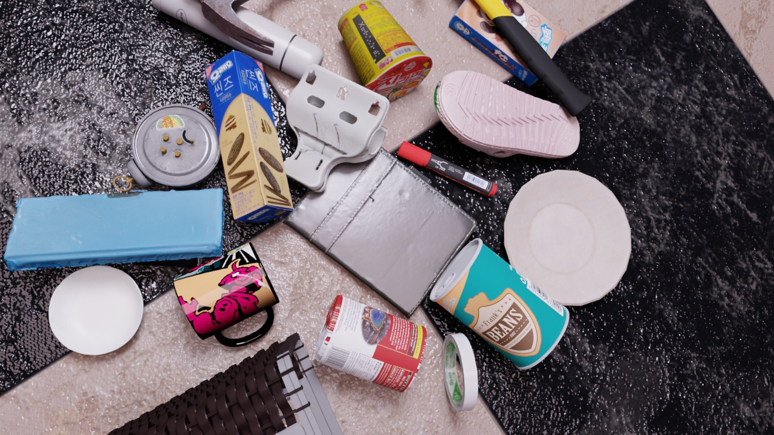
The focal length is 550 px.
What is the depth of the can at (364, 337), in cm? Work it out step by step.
Opposite edges: (323, 325), (421, 362)
Actual size ~ 12.8 cm
Apparent size = sqrt((421 - 323)**2 + (362 - 325)**2) = 105 px
Depth = focal length * actual size / apparent size = 550 * 12.8 / 105 = 67.0 cm
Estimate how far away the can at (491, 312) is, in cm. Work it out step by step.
Opposite edges: (449, 264), (555, 346)
Actual size ~ 17.2 cm
Apparent size = sqrt((555 - 449)**2 + (346 - 264)**2) = 134 px
Depth = focal length * actual size / apparent size = 550 * 17.2 / 134 = 70.6 cm
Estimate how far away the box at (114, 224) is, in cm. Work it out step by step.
Opposite edges: (8, 236), (224, 224)
Actual size ~ 25.6 cm
Apparent size = sqrt((224 - 8)**2 + (236 - 224)**2) = 216 px
Depth = focal length * actual size / apparent size = 550 * 25.6 / 216 = 65.2 cm
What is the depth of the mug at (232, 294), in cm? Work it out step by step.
Opposite edges: (209, 261), (248, 343)
Actual size ~ 11.0 cm
Apparent size = sqrt((248 - 209)**2 + (343 - 261)**2) = 91 px
Depth = focal length * actual size / apparent size = 550 * 11.0 / 91 = 66.5 cm
